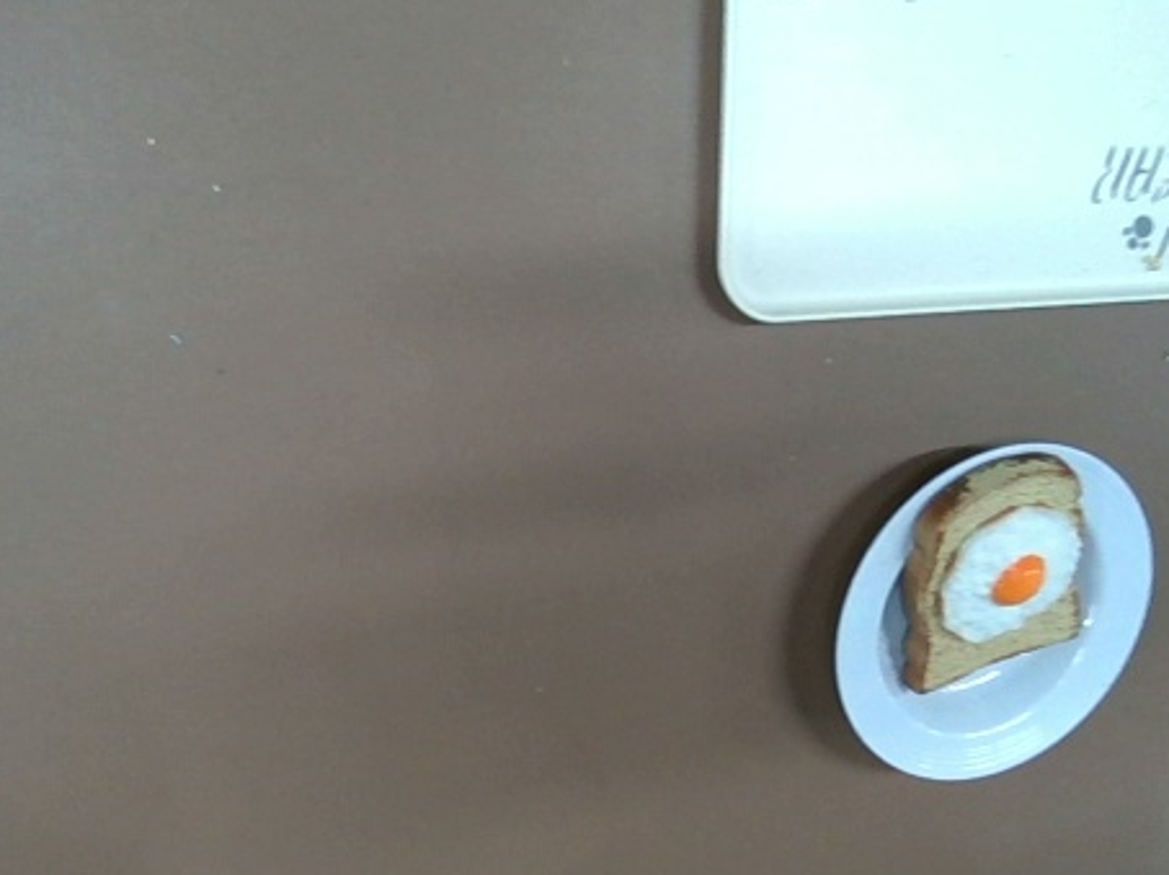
Real dimensions only: which is smaller, the plate at <974, 729> or the egg toast? Return JSON. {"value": "egg toast"}
To land on the plate at <974, 729>, should the toast slice move up or down on screen? Return JSON. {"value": "down"}
Up or down in the image: which way must the plate at <974, 729> move to reach the egg toast? Return JSON. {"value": "up"}
Identify the direction, left or right, in which the toast slice must move to be horizontally centred in the picture. Return JSON. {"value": "left"}
Horizontal centring check: should the egg toast move left or right, with the camera held still? Return JSON. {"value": "left"}
Assuming the camera doesn't move, which way should the plate at <974, 729> be pushed sideways so it sits in the horizontal centre of the image? Return JSON. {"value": "left"}
